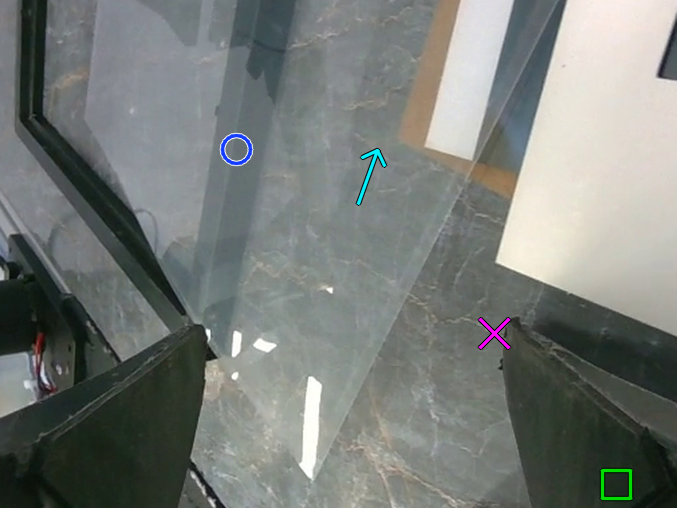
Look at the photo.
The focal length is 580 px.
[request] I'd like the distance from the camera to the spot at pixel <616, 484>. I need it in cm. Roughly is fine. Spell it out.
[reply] eight centimetres
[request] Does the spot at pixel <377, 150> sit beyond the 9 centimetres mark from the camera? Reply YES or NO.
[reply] YES
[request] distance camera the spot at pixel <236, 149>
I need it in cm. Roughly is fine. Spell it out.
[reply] twenty-five centimetres
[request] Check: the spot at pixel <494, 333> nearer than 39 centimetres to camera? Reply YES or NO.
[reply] YES
